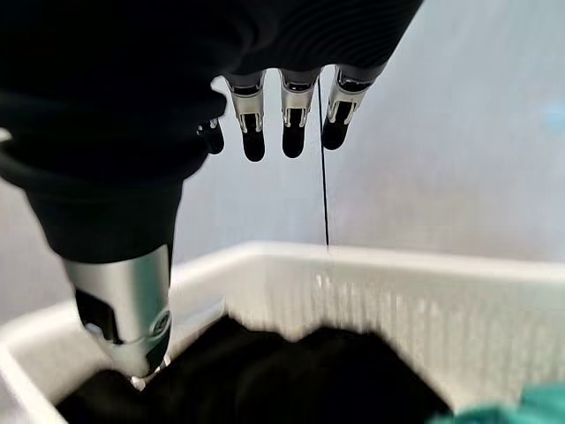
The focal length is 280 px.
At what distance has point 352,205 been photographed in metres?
0.544

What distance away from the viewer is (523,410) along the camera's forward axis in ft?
0.512

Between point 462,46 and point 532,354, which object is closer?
point 532,354

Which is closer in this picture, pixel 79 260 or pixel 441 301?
pixel 79 260

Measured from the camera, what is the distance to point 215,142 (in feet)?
0.603

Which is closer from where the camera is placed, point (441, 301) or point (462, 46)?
point (441, 301)

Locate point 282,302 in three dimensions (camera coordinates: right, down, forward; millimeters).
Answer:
(17, 95, 340)

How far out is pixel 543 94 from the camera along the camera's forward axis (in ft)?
1.186

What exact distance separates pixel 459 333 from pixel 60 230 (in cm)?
30.6

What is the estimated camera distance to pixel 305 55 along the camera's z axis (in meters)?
0.071

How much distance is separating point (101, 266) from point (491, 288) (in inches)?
11.37

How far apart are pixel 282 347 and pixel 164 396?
0.086 metres

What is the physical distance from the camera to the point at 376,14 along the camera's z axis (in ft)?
0.210

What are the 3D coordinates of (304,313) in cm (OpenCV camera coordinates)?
(4.2, 10.6, 33.4)

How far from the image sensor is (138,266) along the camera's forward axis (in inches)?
3.25

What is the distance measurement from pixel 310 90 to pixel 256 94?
0.096 ft

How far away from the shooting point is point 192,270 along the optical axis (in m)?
0.261
